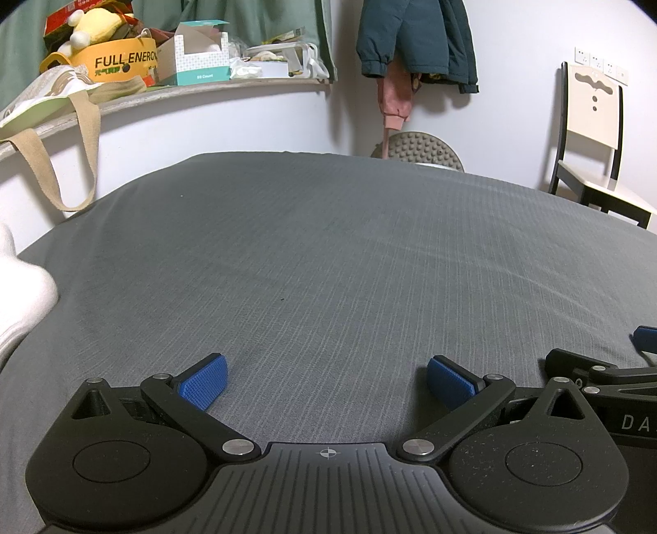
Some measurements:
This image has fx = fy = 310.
> Report the depth value at the spot at <437, 47>. [centimetres] Return JSON.
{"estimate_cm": 59.3}
> is there a grey ribbed bedsheet here
Return JSON.
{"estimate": true}
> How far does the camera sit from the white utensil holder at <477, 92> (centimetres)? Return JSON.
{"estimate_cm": null}
> How much distance separates the camera from the spot at <108, 107> (centimetres)? Return JSON.
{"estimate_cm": 34.1}
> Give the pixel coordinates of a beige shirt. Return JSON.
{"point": null}
